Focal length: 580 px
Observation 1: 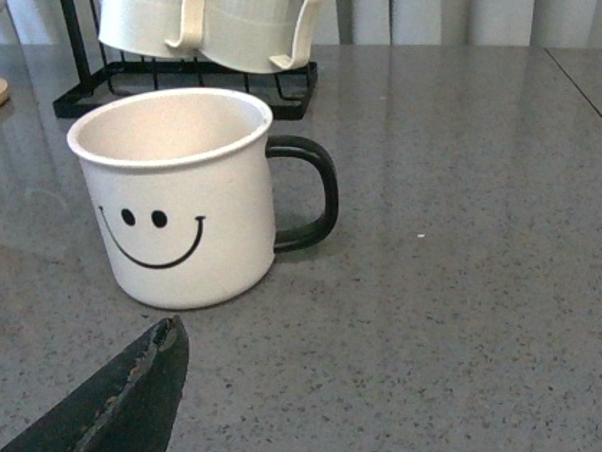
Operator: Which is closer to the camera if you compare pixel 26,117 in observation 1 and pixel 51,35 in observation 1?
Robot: pixel 26,117 in observation 1
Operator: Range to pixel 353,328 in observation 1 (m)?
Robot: about 0.277 m
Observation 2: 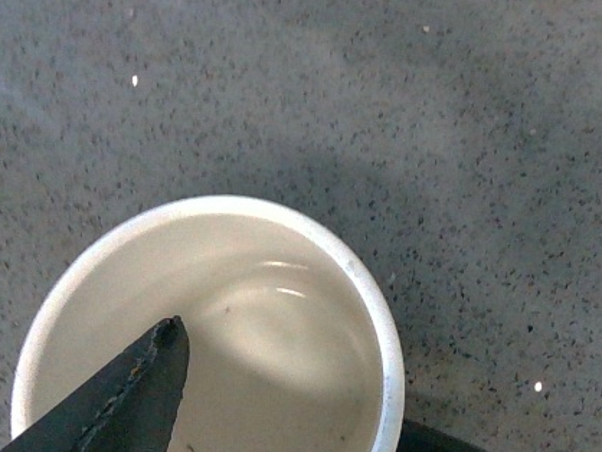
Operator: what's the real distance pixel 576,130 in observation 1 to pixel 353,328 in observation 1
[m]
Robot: about 0.307 m
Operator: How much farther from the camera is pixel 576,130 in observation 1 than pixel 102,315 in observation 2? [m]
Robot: 0.290 m
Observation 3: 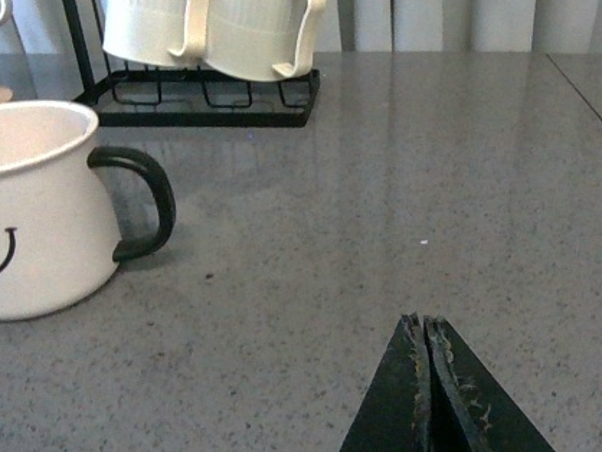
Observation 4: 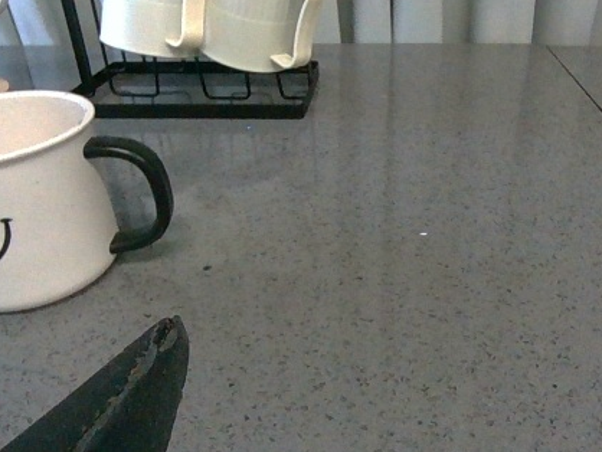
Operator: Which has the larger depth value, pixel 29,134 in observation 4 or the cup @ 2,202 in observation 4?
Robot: pixel 29,134 in observation 4
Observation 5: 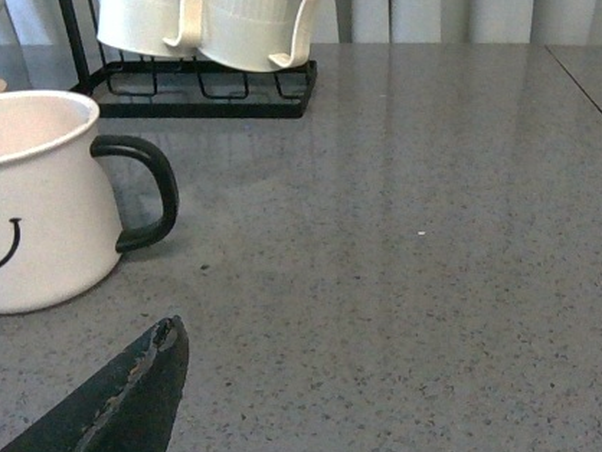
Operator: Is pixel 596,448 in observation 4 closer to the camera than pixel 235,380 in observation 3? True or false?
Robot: true
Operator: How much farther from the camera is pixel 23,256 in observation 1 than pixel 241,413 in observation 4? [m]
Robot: 0.105 m
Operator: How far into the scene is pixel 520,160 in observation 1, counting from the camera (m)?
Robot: about 0.417 m
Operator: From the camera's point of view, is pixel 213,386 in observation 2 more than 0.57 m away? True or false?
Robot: false
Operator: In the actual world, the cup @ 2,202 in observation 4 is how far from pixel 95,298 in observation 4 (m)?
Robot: about 0.070 m
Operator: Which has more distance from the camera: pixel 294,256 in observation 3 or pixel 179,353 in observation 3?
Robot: pixel 294,256 in observation 3
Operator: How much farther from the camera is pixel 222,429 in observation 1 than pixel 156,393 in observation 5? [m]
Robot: 0.144 m
